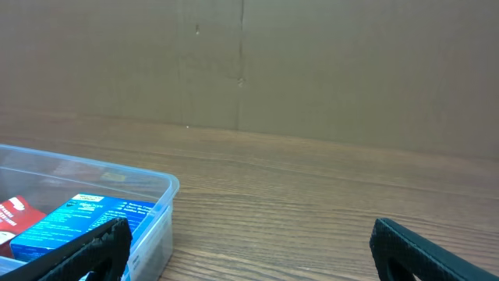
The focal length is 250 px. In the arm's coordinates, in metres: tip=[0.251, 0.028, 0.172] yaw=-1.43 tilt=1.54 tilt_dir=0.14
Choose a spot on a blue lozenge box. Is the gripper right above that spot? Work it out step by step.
Blue lozenge box: at (90, 209)
Where the gripper would land: below the image
Offset right in the image ≈ -0.159 m
Offset up in the image ≈ 0.135 m
Image right, in the arm's axes = (cos(yaw), sin(yaw)) = (cos(-1.43), sin(-1.43)) = (0.140, -0.990)
Image up, in the arm's axes = (-sin(yaw), cos(yaw)) = (0.990, 0.140)
Move = offset right × image right + offset up × image up = -0.159 × (0.140, -0.990) + 0.135 × (0.990, 0.140) = (0.111, 0.176) m
Goal = tip + move = (0.251, 0.028) + (0.111, 0.176) = (0.362, 0.204) m
Length of the move = √(0.111² + 0.176²) = 0.208 m
Lined up (within 0.02 m)? 0.208 ≥ 0.02, so no
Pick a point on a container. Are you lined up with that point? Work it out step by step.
Container: at (45, 176)
Where the gripper would land: below the image
Offset right in the image ≈ -0.255 m
Offset up in the image ≈ 0.199 m
Image right, in the arm's axes = (cos(yaw), sin(yaw)) = (cos(-1.43), sin(-1.43)) = (0.140, -0.990)
Image up, in the arm's axes = (-sin(yaw), cos(yaw)) = (0.990, 0.140)
Move = offset right × image right + offset up × image up = -0.255 × (0.140, -0.990) + 0.199 × (0.990, 0.140) = (0.161, 0.280) m
Goal = tip + move = (0.251, 0.028) + (0.161, 0.280) = (0.412, 0.308) m
Length of the move = √(0.161² + 0.280²) = 0.323 m
Lined up (within 0.02 m)? 0.323 ≥ 0.02, so no
